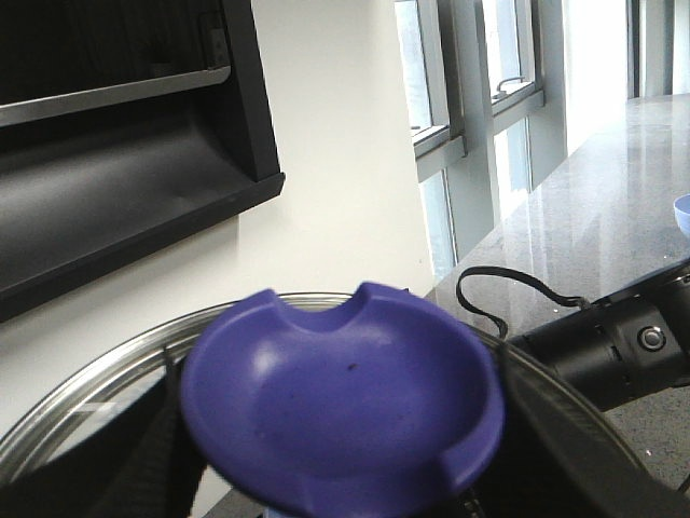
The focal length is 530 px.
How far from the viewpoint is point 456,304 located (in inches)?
34.38

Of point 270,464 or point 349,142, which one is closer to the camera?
point 270,464

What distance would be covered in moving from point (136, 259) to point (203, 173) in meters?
0.106

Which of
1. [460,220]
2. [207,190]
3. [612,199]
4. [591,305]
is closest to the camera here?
[591,305]

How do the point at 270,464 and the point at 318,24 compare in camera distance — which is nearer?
the point at 270,464

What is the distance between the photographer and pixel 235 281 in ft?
1.907

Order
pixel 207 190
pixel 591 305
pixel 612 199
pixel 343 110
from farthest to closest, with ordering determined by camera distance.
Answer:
pixel 612 199 → pixel 343 110 → pixel 207 190 → pixel 591 305

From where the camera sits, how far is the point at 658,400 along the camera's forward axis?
1.978ft

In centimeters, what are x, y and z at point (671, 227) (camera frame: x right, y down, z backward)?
(61.1, -1.9, -100.7)

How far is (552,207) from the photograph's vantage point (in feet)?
4.000

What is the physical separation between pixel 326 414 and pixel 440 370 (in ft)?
0.071

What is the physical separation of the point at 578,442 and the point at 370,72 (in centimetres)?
72.0

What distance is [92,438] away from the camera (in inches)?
2.91

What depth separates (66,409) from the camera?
0.508 ft

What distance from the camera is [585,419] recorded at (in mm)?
178

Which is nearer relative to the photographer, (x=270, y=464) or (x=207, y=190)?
(x=270, y=464)

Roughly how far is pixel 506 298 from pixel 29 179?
2.305 feet

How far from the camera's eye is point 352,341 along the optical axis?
0.102 metres

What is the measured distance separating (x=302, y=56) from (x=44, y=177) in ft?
1.117

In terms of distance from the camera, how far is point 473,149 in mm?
1768

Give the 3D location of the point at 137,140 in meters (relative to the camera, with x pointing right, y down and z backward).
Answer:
(-0.175, -0.081, -0.449)

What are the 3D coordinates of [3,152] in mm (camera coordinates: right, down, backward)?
(-235, -58, -369)

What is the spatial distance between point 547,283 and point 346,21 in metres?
0.528
